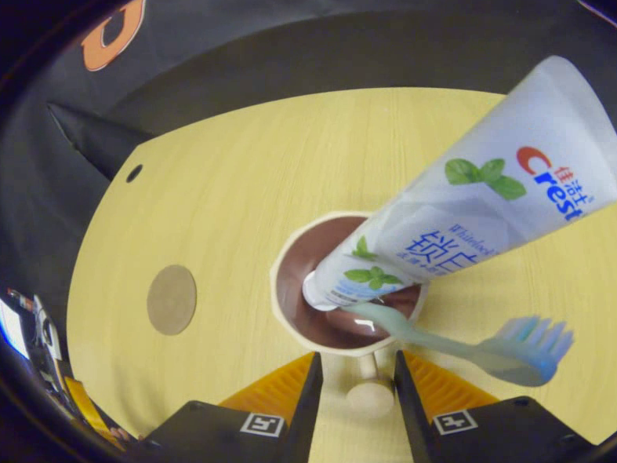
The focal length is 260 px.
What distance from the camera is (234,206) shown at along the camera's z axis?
0.28m

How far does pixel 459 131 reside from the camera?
0.25 m

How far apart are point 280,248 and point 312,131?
0.20 m

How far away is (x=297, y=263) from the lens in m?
0.14

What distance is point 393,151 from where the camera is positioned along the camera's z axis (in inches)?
10.20

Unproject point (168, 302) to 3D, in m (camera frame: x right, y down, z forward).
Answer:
(-0.162, 0.086, 0.241)

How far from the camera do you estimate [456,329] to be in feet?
0.48

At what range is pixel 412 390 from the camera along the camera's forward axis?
0.278 feet

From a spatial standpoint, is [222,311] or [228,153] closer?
[222,311]

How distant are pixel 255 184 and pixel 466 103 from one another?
33.8 cm

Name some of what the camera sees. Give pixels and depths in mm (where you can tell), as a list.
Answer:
- wooden desk [228, 165]: 335 mm
- tan cup [290, 256]: 131 mm
- coaster [171, 299]: 242 mm
- white toothpaste tube [478, 197]: 46 mm
- pale green toothbrush [478, 350]

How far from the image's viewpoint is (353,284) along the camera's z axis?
10.3cm

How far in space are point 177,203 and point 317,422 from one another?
0.34m

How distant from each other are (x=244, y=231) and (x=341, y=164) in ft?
0.44

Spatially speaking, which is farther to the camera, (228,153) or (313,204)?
(228,153)

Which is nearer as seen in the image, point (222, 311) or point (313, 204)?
point (222, 311)

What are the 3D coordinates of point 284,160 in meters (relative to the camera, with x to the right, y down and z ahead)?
(-0.033, -0.100, 0.302)

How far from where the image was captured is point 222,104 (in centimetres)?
44.4
